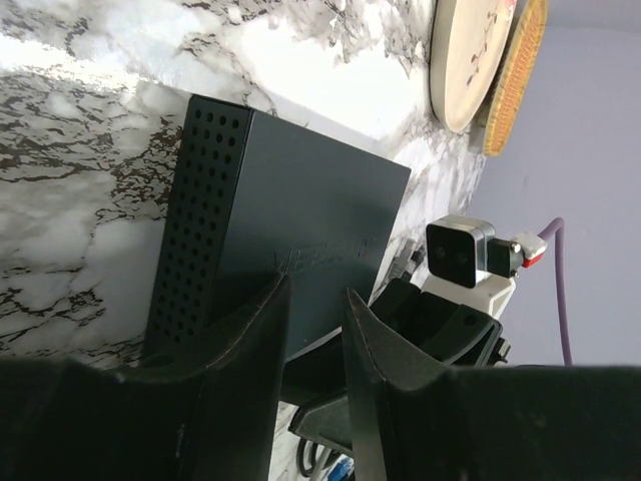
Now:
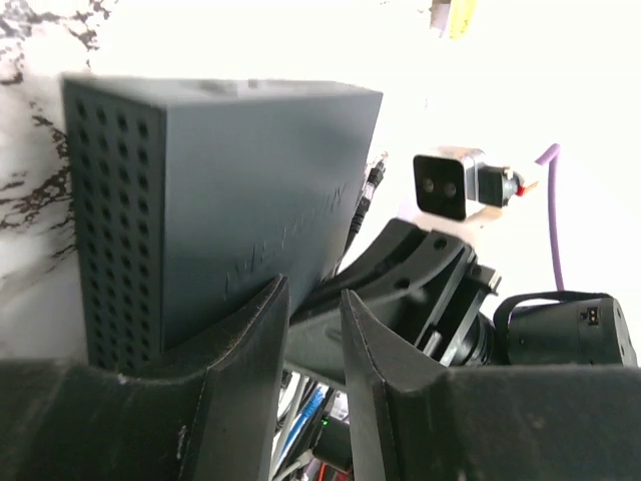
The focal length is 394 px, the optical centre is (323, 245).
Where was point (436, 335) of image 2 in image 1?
hidden
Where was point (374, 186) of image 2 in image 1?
[415, 266]
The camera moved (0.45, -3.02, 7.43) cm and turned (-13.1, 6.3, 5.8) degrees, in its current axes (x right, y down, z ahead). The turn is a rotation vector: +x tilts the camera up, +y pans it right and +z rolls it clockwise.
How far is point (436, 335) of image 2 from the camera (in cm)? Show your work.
Same point in image 1: hidden, so can't triangulate
Depth ≈ 21.6 cm
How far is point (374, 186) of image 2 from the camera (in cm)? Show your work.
Same point in image 1: (415, 266)
Lens distortion: small
With the camera's turn undone = (415, 266) rotated by (13.1, -6.3, -5.8) degrees = (368, 168)
Parallax in y = 168 - 186 = -18 px
Pixels from centre = 168 - 245 = -77 px
Depth = (focal length * move down - pixels from centre * move ahead) / parallax = (394 * (-3.02) - (-77) * 7.43) / (-18) = (-1189.88 - (-572.11)) / (-18) = -617.77 / (-18) = 34.3 cm
